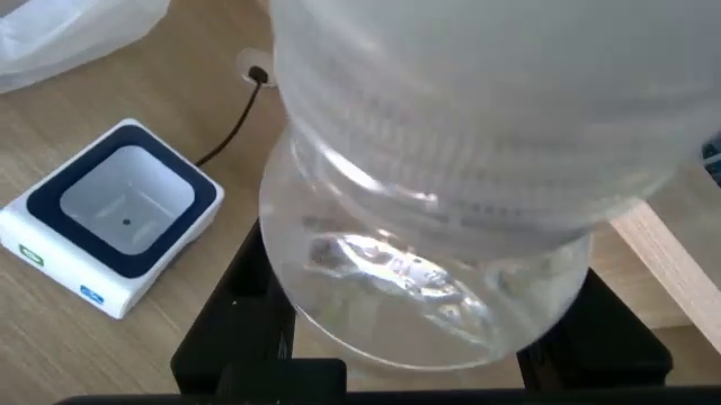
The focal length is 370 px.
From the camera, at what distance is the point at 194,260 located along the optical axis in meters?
0.323

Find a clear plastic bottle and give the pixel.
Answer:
(452, 225)

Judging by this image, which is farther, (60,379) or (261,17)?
(261,17)

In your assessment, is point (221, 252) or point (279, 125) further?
point (279, 125)

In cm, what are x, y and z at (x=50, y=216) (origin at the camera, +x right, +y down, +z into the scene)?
(-19.6, 1.0, 23.1)

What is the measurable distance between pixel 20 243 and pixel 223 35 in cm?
31.8

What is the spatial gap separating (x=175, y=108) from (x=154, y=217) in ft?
0.524

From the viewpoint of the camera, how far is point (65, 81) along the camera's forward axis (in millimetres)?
325

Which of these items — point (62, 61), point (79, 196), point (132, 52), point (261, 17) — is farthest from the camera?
point (261, 17)

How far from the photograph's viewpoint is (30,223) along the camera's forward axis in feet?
0.741

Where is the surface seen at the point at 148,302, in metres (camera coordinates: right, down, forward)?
(-0.168, 0.081, 0.292)

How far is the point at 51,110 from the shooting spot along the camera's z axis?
309 mm

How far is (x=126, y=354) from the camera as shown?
0.273m

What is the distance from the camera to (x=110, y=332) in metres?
0.273

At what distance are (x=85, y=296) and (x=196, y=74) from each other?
254mm

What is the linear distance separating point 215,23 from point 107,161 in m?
0.272

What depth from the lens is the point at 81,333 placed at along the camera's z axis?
26.4 centimetres

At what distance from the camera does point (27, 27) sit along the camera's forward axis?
0.258 metres
